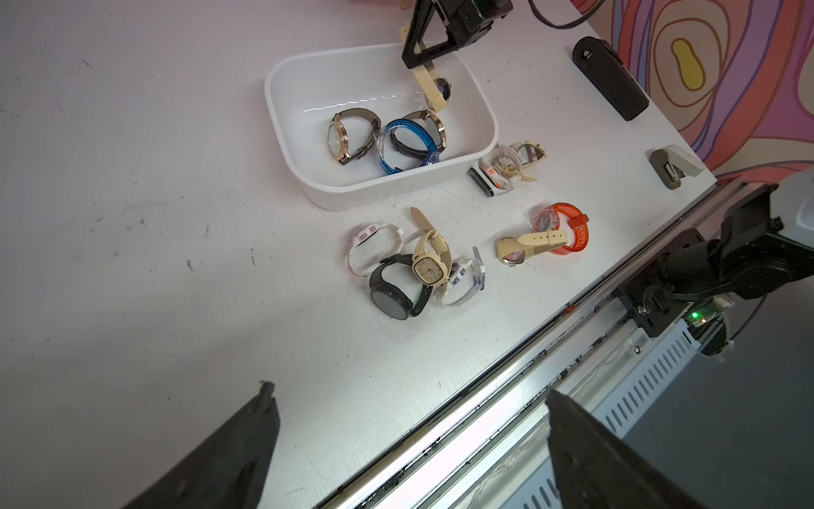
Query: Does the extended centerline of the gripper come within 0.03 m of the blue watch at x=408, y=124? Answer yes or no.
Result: no
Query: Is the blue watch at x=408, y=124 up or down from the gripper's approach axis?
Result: In the end effector's frame, the vertical direction toward the blue watch at x=408, y=124 is up.
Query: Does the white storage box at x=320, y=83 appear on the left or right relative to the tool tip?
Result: For alignment with the white storage box at x=320, y=83, the direction of travel is left.
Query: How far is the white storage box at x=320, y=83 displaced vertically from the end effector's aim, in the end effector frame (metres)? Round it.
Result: The gripper's vertical error to the white storage box at x=320, y=83, expressed in its own frame, is 0.10 m up.
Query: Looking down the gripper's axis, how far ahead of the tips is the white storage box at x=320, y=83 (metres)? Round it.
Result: The white storage box at x=320, y=83 lies ahead of the gripper tips, along the gripper axis, by 0.32 m.
